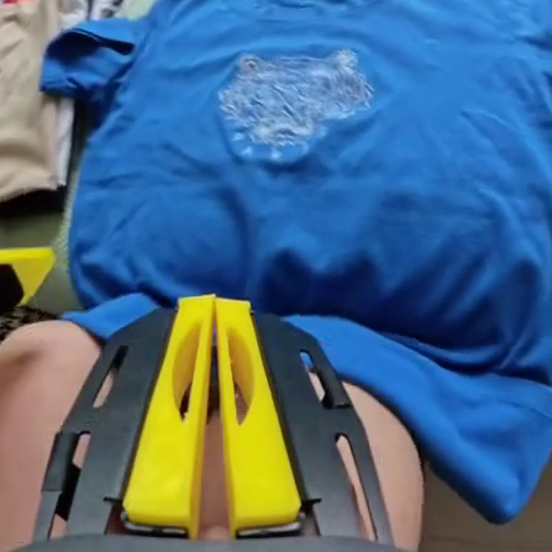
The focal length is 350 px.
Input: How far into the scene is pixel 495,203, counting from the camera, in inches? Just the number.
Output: 7.3
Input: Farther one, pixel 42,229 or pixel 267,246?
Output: pixel 42,229
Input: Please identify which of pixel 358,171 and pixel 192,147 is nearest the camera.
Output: pixel 358,171
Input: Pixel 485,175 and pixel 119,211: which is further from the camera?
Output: pixel 119,211
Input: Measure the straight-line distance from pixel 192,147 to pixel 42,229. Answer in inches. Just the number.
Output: 7.2
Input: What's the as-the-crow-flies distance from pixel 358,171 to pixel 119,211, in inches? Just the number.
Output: 7.7
